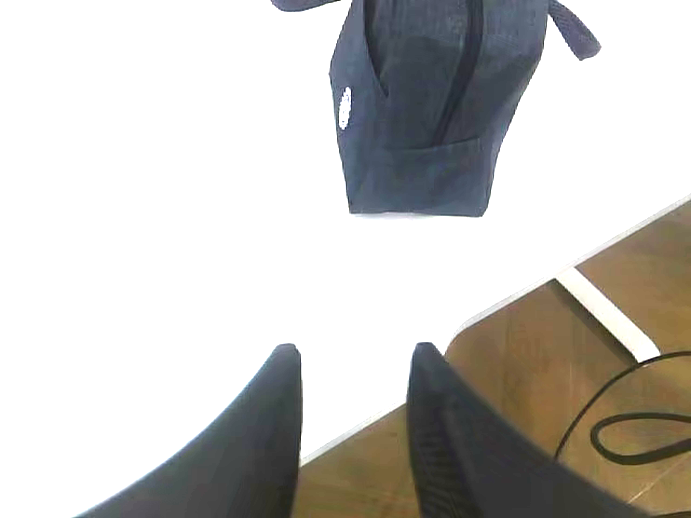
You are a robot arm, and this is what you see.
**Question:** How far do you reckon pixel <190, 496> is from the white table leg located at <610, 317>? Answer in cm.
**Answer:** Best guess: 126.3 cm.

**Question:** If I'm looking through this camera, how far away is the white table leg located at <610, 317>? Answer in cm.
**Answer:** It's roughly 116.9 cm from the lens.

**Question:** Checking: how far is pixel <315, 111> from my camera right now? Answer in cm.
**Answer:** Maybe 55.2 cm.

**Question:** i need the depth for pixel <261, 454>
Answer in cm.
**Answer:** About 7.5 cm.

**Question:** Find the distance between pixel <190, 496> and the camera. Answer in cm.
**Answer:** That's 6.5 cm.

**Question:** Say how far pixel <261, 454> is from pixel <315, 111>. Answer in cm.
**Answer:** 50.5 cm or so.

